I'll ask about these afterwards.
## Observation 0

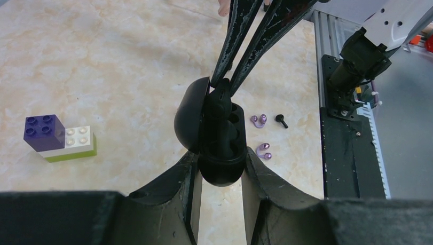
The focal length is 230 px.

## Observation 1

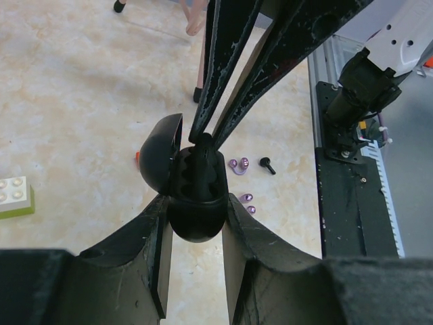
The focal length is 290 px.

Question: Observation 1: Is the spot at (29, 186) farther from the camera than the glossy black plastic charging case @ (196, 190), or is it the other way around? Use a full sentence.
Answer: Out of the spot at (29, 186) and the glossy black plastic charging case @ (196, 190), the one further from the camera is the spot at (29, 186).

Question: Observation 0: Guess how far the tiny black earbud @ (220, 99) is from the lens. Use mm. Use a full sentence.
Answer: The range from the camera to the tiny black earbud @ (220, 99) is 125 millimeters.

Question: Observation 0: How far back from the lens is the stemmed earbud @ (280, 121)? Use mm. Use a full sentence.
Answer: Seen from the camera, the stemmed earbud @ (280, 121) lies at a depth of 456 millimeters.

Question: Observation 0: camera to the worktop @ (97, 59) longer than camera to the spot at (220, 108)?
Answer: Yes.

